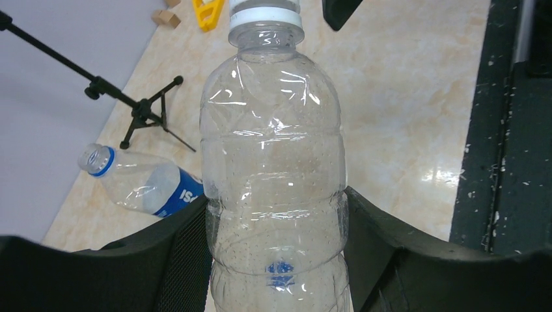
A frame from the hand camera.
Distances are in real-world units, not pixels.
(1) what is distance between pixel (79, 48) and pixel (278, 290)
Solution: 27.2 inches
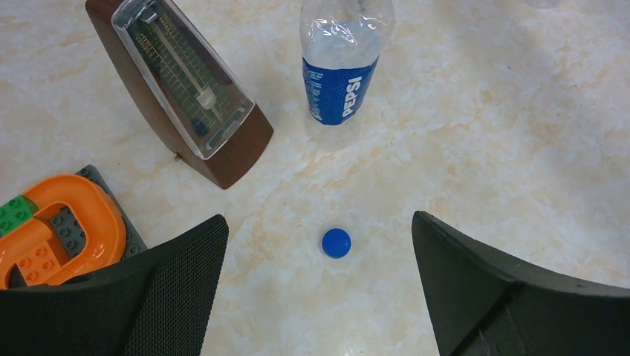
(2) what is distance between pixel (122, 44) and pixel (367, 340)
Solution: 12.4 inches
